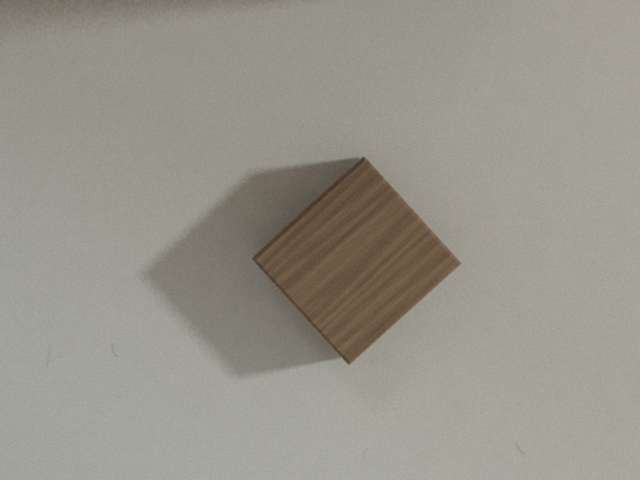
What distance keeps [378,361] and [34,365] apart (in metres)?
0.106

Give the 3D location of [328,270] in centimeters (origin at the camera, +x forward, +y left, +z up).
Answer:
(52.7, -0.2, -0.9)

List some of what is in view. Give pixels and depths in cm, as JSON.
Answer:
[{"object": "block", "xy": [356, 260], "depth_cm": 52.7}]

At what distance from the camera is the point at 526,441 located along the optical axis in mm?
553

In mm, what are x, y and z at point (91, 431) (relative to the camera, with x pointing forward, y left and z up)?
(553, 71, -59)

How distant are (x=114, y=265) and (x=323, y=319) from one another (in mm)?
70

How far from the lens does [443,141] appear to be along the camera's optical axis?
0.549m

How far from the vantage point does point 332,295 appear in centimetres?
52.7

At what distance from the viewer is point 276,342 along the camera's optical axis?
0.552m

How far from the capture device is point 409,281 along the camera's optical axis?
52.7 centimetres

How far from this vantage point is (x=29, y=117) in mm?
548

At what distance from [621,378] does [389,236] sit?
8.8 cm

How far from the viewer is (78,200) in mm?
550

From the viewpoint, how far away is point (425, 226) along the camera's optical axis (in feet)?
1.728

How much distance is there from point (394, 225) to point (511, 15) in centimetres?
7.7
